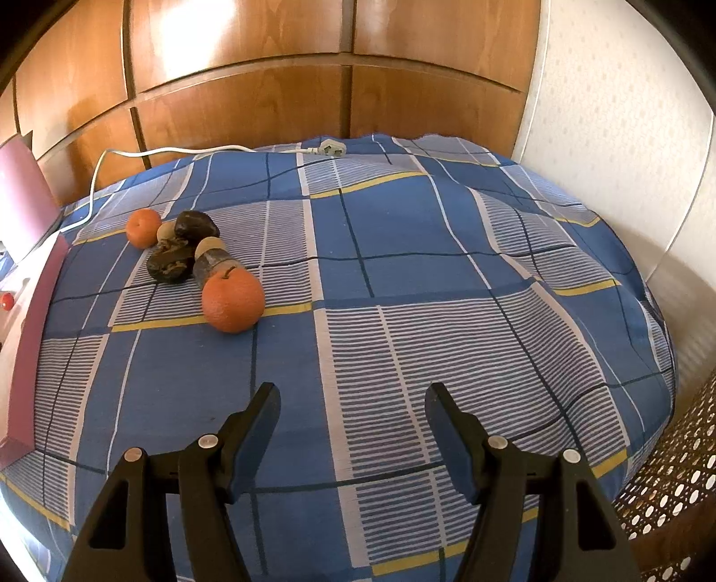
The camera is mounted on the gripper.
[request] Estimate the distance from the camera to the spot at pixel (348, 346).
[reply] 0.158 m
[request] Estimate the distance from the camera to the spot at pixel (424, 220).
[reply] 0.251 m
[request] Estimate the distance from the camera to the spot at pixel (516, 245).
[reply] 0.230 m
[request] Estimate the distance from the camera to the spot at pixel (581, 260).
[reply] 0.199 m
